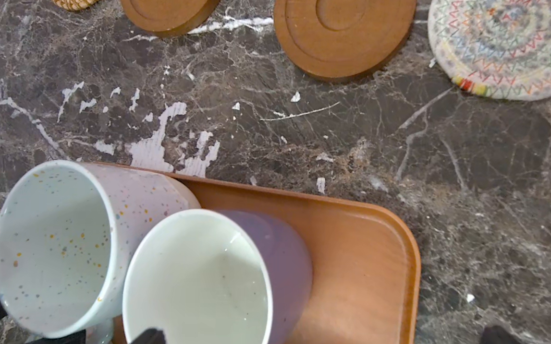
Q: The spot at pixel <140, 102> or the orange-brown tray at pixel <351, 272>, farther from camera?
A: the spot at pixel <140, 102>
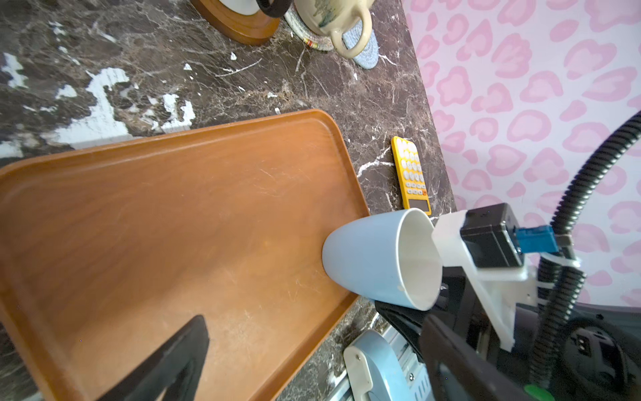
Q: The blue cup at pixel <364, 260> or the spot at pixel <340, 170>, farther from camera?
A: the spot at pixel <340, 170>
